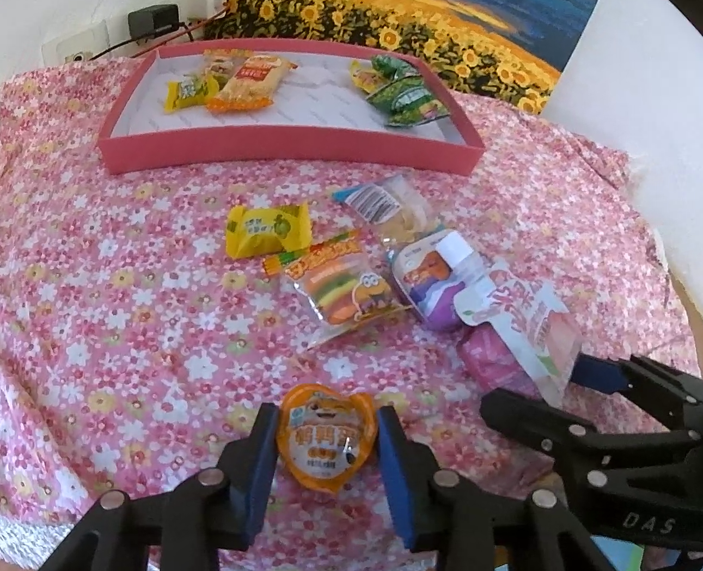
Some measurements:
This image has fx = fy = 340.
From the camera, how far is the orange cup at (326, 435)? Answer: 10.3 cm
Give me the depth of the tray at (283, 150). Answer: 20.8 cm
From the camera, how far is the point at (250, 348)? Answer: 13.8 cm
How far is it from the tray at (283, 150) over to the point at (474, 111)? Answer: 25.2 cm
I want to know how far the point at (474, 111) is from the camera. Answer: 33.4 cm
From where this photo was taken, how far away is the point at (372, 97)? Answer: 27.4 cm
